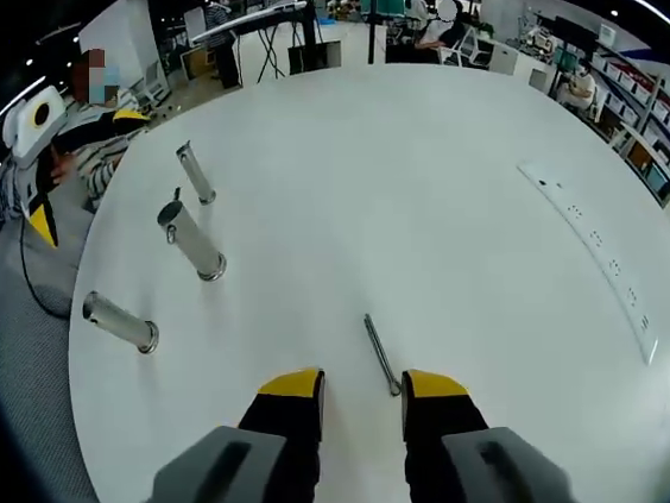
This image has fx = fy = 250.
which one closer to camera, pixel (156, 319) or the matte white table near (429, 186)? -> pixel (156, 319)
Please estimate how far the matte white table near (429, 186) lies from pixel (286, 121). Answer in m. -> 0.214 meters
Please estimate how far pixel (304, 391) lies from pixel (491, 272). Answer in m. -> 0.157 meters
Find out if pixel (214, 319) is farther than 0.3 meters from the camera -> no
